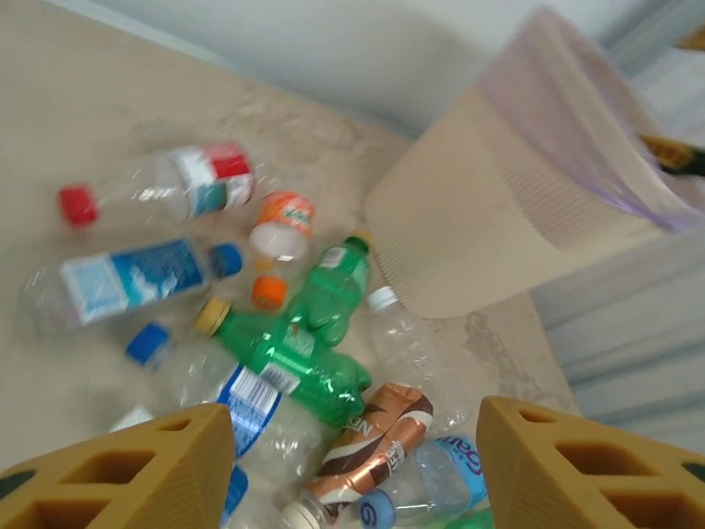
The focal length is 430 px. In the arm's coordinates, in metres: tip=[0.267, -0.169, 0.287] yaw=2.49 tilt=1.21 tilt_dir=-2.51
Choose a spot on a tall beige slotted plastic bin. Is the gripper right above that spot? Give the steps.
Tall beige slotted plastic bin: pixel (480, 215)
Going straight down, the gripper lands at: (88, 528)
Error right in the picture ≈ 0.235 m
Error up in the picture ≈ 0.272 m
Picture right, in the arm's axes = (cos(yaw), sin(yaw)) = (cos(2.49), sin(2.49)) = (-0.795, 0.606)
Picture up, in the arm's axes = (-sin(yaw), cos(yaw)) = (-0.606, -0.795)
Move = error right × picture right + error up × picture up = 0.235 × (-0.795, 0.606) + 0.272 × (-0.606, -0.795) = (-0.352, -0.074) m
Goal = tip + move = (0.267, -0.169) + (-0.352, -0.074) = (-0.085, -0.243) m
Distance to move = √((-0.352)² + (-0.074)²) = 0.360 m
Lined up (within 0.02 m)? 0.360 ≥ 0.02, so no
